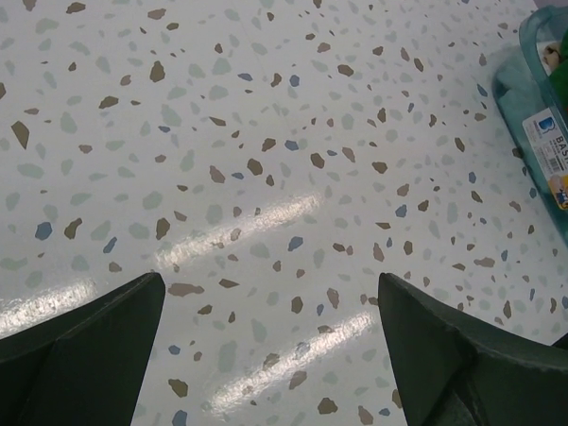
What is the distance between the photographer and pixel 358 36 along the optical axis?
0.468 m

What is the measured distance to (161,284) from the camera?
14.6 centimetres

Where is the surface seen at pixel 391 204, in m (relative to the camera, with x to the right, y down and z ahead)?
(0.122, -0.010, 0.417)

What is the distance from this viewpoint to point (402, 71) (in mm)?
474

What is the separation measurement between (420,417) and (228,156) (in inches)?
12.29

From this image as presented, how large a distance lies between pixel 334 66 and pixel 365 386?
0.358m

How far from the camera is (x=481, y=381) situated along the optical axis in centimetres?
7.0

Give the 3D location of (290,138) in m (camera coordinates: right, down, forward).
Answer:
(0.007, -0.081, 0.401)

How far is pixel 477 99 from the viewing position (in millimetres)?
501

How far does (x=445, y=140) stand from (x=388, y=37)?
0.509 feet

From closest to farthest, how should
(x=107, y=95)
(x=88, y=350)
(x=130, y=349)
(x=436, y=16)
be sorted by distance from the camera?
(x=88, y=350), (x=130, y=349), (x=107, y=95), (x=436, y=16)

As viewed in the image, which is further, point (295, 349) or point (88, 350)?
point (295, 349)

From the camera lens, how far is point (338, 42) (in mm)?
456

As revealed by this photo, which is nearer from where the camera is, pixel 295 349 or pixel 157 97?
pixel 295 349

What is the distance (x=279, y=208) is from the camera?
1.236ft

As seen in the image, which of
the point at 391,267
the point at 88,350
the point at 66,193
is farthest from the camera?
the point at 391,267

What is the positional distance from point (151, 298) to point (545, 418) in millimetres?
119

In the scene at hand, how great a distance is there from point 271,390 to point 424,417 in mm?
258

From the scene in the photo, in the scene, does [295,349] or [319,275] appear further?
[319,275]

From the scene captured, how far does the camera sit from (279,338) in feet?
1.125

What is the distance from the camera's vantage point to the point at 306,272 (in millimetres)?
368

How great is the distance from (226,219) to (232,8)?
249mm

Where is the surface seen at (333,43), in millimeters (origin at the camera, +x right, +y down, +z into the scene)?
(60, -208, 453)
